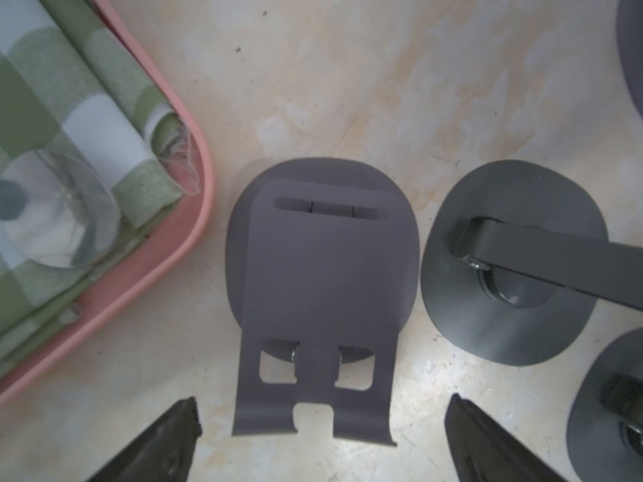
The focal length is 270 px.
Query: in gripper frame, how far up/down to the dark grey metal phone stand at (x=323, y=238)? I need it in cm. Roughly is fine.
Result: It's 5 cm up.
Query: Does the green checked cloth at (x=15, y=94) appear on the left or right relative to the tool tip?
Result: Left!
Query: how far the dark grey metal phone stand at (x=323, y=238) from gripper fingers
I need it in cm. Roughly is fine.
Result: Around 6 cm, I'd say.
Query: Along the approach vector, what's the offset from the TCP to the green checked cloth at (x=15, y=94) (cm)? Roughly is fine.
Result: About 4 cm.
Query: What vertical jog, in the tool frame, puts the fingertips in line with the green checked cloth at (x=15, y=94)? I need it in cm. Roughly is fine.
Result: You'd move 9 cm up.
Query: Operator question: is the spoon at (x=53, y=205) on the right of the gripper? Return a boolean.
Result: false
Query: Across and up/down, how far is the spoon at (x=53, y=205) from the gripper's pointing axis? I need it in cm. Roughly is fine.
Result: Go 9 cm left and 6 cm up.
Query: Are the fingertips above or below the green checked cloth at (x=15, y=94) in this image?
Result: The fingertips appear below the green checked cloth at (x=15, y=94) in the image.
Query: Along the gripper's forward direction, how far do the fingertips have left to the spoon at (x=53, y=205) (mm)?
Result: The spoon at (x=53, y=205) is 26 mm ahead.
